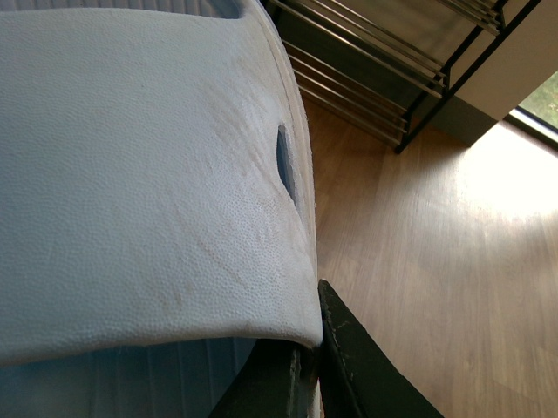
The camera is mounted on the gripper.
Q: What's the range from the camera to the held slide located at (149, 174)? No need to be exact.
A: 6 centimetres
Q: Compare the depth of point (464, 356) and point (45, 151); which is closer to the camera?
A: point (45, 151)
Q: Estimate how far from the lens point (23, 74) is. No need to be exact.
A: 7 centimetres
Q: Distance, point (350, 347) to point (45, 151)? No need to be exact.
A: 7 centimetres
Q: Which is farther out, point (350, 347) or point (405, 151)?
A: point (405, 151)
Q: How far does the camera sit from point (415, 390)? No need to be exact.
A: 6 centimetres
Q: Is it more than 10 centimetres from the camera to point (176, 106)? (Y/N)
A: N
